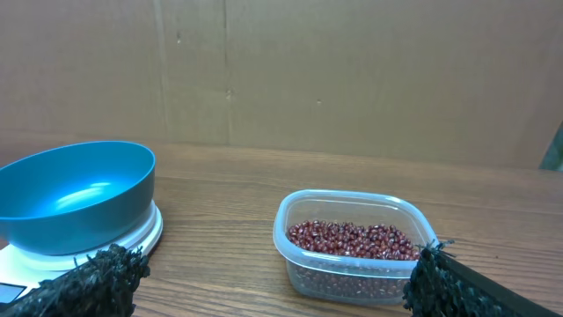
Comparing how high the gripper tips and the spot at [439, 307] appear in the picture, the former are higher.
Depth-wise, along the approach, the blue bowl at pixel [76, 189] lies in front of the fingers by 251mm.
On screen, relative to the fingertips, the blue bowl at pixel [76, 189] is higher.
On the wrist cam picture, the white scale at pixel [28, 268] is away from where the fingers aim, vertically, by 149mm down.
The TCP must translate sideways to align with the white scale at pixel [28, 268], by 252mm left.
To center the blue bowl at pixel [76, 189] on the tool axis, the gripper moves 270mm left and 125mm down.
